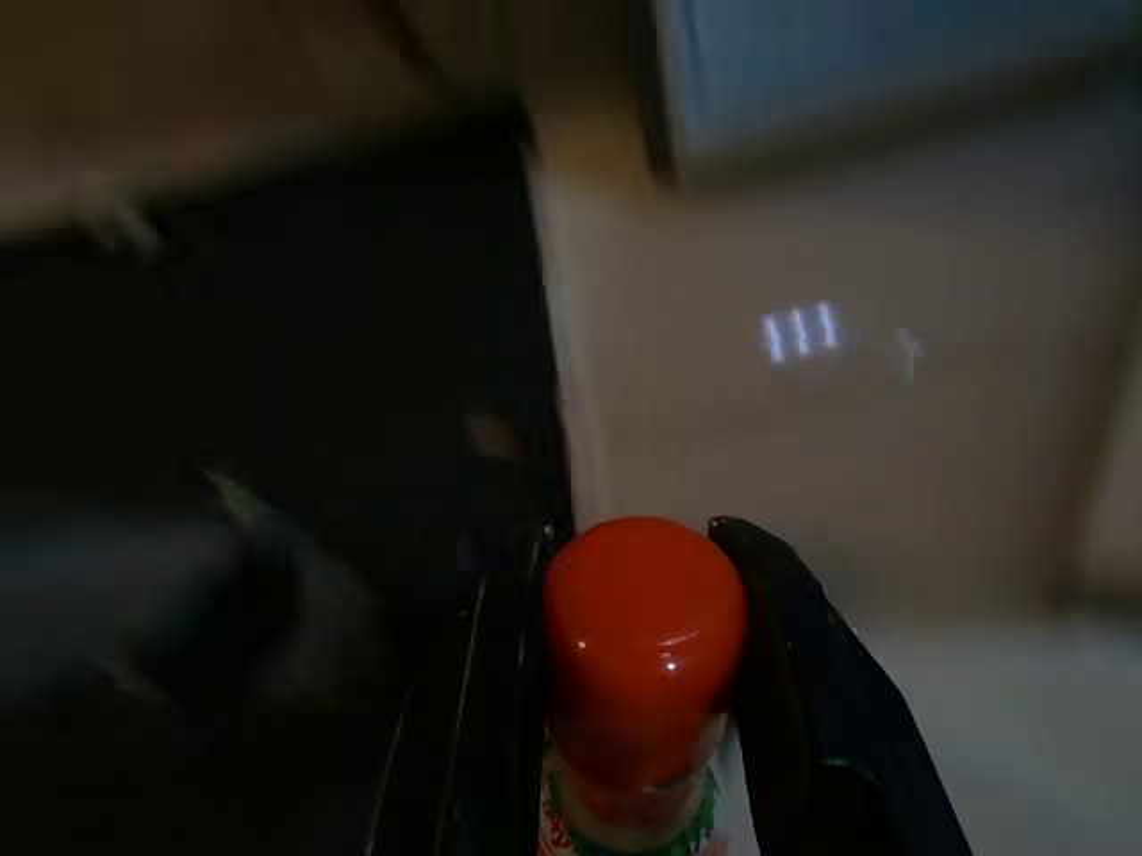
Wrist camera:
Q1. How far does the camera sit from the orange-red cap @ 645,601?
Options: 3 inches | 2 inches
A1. 3 inches

